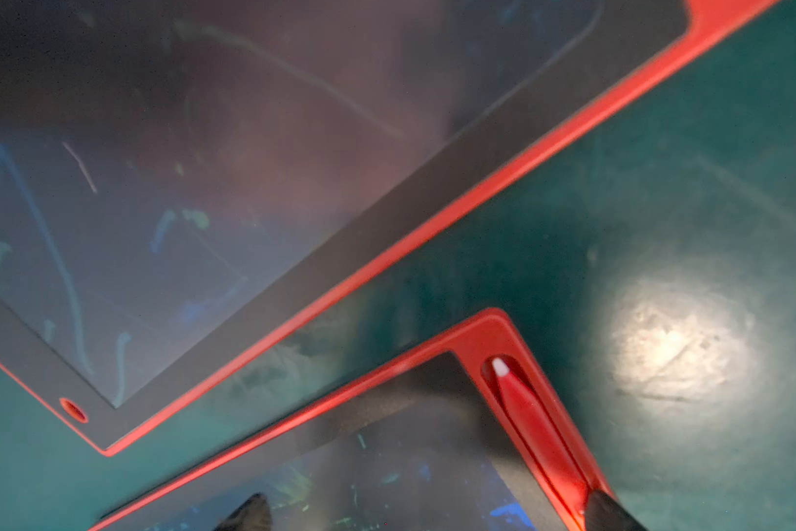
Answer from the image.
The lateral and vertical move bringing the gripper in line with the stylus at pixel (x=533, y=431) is 0.028 meters right and 0.022 meters up.
